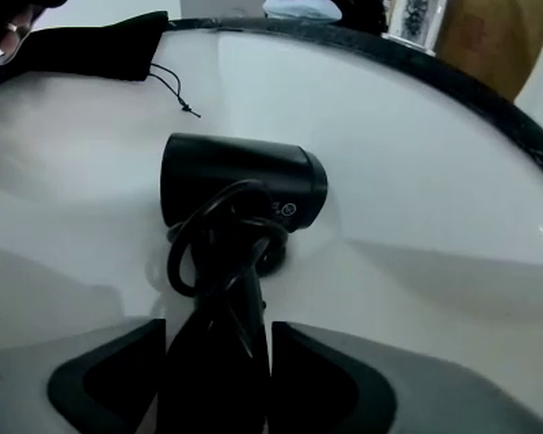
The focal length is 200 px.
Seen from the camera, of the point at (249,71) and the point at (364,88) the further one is the point at (249,71).
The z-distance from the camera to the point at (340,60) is 13.5 centimetres.
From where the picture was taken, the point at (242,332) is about 8.3 centimetres away.
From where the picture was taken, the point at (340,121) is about 15.5 centimetres away.
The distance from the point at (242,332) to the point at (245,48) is 26.1 centimetres.
